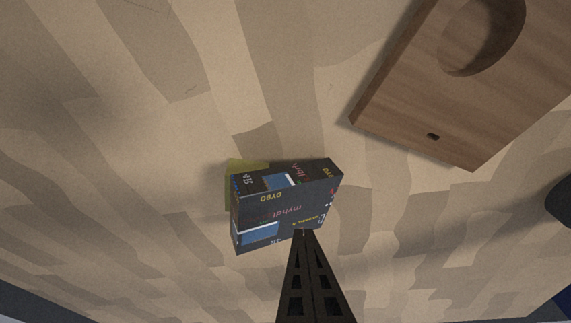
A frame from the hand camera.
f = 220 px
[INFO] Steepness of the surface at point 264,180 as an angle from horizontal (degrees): 90
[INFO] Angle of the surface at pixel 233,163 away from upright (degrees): 0
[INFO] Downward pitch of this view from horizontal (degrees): 51
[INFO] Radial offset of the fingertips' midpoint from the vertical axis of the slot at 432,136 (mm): 95
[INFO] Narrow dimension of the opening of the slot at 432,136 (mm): 4
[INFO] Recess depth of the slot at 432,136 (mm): 6
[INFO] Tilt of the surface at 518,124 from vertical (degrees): 90
